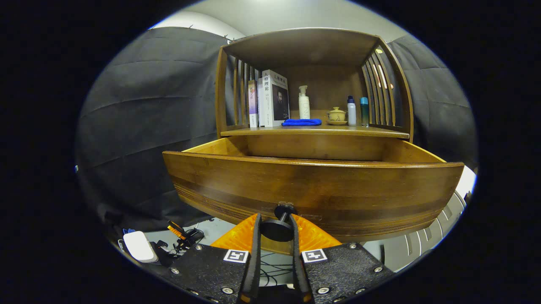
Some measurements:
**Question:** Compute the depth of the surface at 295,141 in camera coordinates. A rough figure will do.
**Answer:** 43 cm

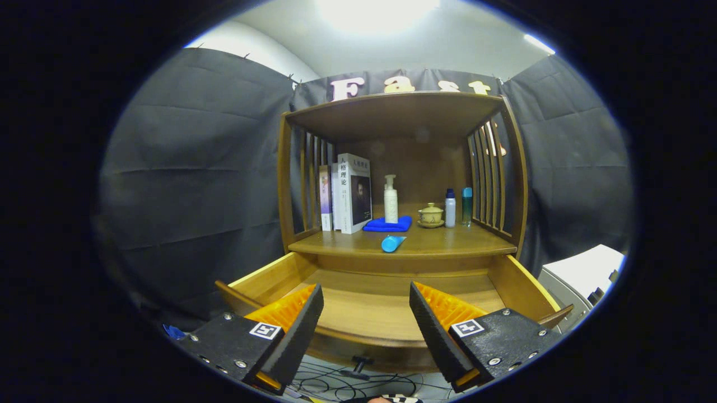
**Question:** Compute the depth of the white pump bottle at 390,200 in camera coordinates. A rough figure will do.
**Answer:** 59 cm

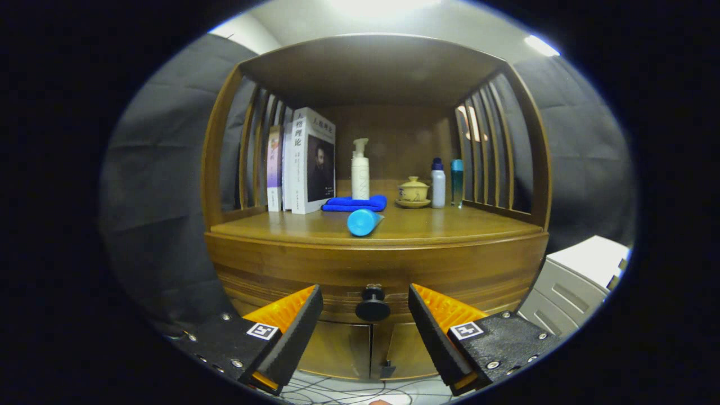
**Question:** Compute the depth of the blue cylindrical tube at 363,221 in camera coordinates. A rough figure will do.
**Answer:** 21 cm

